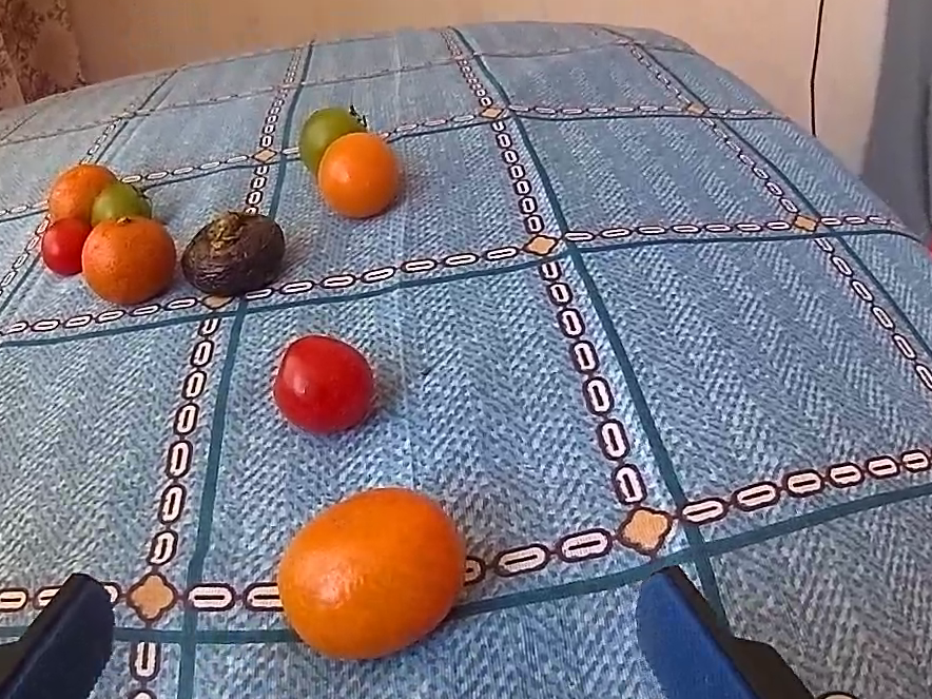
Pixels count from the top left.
Q1. Suppose a depth sensor read the orange at column 371, row 574 as exactly as far away as the dark avocado, and the reading for the dark avocado was accurate. Was the reading for the orange at column 371, row 574 too low or too high?
A: too low
B: too high
A1. B

Q2. To get the dark avocado centred in the shot as soon as possible, should the camera turn left or right?
A: right
B: left
A2. B

Q3. With fake shallow focus locked on the nearest part of the scene, which of the dark avocado or the orange at column 371, row 574 would look softer?
A: the dark avocado
B: the orange
A3. A

